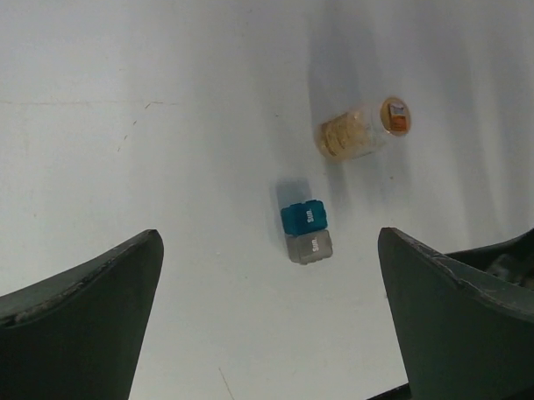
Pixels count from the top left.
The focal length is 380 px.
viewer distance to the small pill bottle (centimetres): 36
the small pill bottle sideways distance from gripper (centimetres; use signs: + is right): +8
